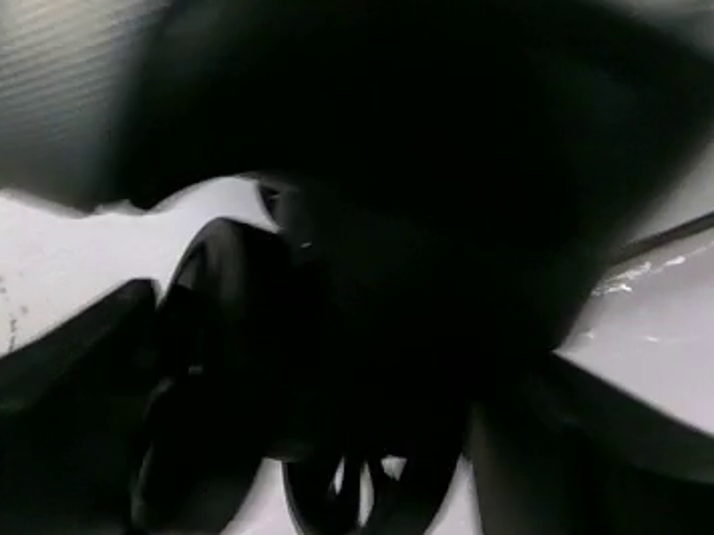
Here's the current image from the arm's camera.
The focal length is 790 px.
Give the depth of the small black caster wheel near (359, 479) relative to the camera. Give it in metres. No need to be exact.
0.14 m
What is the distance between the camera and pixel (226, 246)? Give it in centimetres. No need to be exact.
14 cm
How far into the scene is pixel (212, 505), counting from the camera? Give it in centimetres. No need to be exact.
13 cm
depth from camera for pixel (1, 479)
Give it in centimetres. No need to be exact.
8 cm
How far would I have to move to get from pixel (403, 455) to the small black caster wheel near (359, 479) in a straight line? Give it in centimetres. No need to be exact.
1 cm
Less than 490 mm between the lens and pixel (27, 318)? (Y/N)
Y
